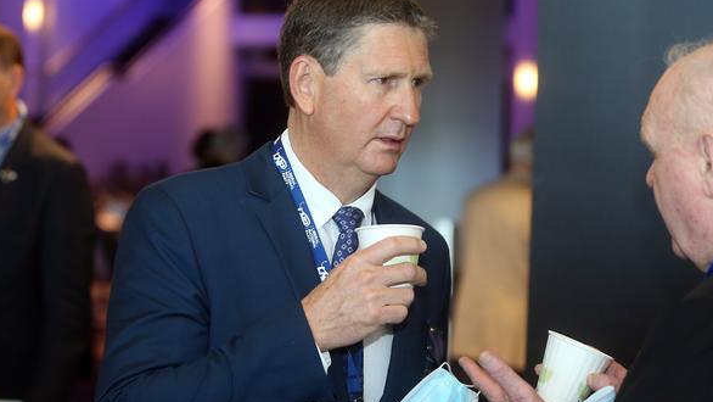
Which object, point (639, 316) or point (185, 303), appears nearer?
point (185, 303)

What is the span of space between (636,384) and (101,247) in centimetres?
716

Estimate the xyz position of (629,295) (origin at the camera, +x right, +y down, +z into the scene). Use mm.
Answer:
(722, 249, 2938)

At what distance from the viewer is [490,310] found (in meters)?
5.51

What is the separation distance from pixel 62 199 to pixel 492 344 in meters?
2.48

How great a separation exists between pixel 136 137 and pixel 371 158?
12.3 metres

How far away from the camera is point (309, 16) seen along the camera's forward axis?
241cm

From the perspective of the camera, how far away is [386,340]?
239 cm

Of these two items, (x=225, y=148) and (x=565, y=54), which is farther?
(x=225, y=148)

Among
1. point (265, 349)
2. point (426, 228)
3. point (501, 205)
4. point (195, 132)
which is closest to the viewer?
point (265, 349)

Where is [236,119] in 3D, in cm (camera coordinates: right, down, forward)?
(-161, -109, 1498)

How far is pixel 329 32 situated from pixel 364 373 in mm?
726

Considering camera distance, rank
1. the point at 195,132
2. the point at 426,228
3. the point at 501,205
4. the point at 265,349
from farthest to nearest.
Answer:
the point at 195,132 → the point at 501,205 → the point at 426,228 → the point at 265,349

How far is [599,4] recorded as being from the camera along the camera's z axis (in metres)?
2.89

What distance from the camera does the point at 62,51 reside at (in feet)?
41.2

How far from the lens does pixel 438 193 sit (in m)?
6.05

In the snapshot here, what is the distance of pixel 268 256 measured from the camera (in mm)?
2278

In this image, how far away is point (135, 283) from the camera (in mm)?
2200

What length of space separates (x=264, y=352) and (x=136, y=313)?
0.93 feet

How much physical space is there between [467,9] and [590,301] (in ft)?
11.4

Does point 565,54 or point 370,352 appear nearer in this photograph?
point 370,352

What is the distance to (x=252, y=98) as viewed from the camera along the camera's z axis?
15.6 meters

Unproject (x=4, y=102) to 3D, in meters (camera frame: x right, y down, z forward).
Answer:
(-1.25, -0.35, 3.97)
